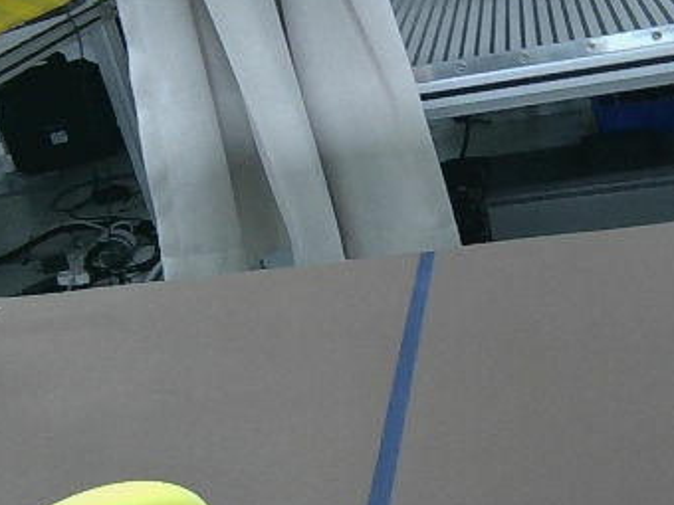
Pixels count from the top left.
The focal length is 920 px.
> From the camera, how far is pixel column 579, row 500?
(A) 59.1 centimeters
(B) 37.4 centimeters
B
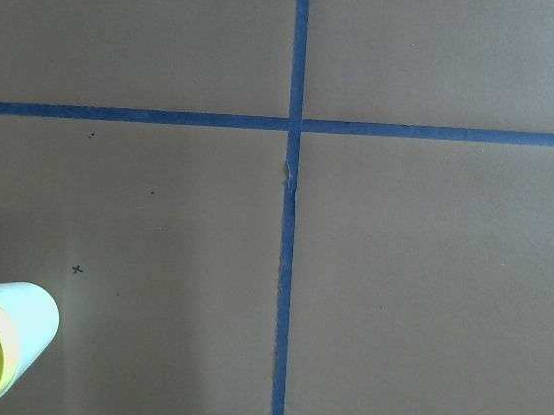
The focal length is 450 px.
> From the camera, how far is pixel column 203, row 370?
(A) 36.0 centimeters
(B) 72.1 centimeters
A
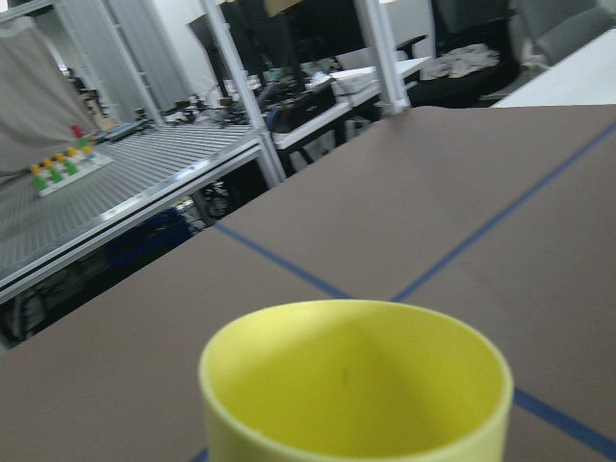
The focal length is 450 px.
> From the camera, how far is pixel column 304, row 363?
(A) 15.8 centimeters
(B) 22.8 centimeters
A
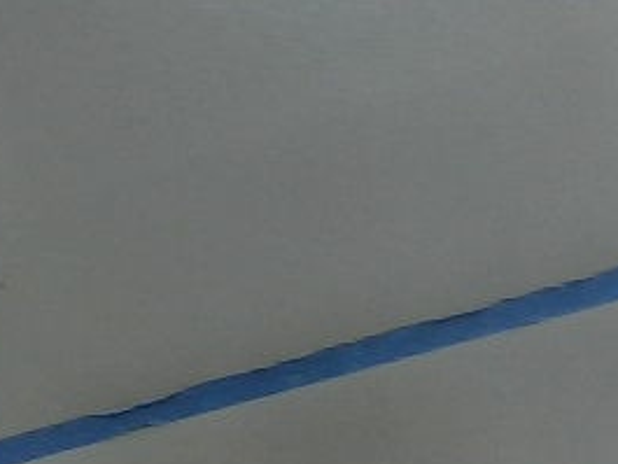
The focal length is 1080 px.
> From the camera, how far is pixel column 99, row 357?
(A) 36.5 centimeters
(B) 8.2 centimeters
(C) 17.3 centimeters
A
